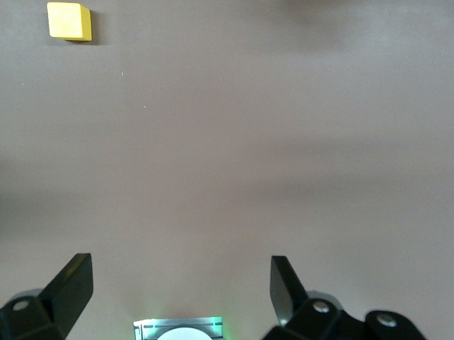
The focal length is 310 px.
The physical width of the yellow block comes out to 6.1 cm.
